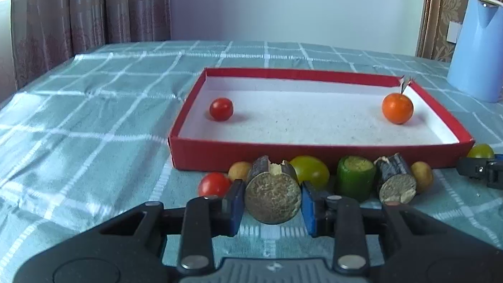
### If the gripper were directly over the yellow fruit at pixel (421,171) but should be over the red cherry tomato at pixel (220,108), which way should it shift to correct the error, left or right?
left

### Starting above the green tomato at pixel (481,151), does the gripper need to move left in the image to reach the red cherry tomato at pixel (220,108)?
yes

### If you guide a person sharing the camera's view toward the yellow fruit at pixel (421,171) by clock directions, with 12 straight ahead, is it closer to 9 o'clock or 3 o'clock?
3 o'clock

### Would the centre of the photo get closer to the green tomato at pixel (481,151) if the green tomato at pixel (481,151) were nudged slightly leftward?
yes

